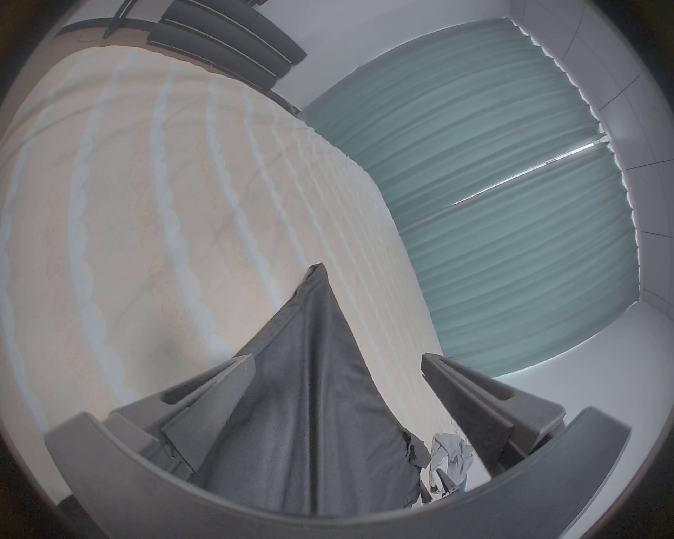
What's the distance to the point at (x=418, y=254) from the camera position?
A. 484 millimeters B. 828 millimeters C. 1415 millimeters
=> C.
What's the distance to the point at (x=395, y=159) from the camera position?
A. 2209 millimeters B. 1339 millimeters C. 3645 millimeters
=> B.
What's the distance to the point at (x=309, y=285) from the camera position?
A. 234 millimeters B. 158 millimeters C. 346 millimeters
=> A.
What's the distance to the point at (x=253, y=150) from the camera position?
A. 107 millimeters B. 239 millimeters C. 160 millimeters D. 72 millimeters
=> B.
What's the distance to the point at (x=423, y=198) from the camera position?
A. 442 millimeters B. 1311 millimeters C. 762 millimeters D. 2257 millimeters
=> B.
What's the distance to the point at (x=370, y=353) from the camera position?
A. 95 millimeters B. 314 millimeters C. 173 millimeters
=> B.
